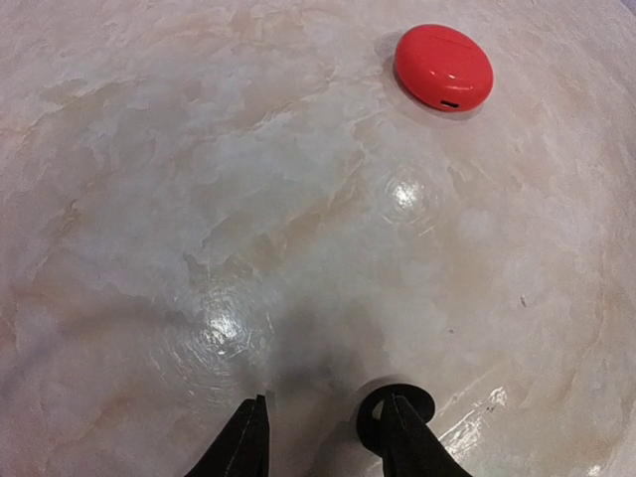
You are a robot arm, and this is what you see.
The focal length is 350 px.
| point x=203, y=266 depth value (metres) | 0.116 |
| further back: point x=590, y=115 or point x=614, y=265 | point x=590, y=115 |
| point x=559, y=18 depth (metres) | 0.212 |
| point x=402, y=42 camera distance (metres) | 0.142 |
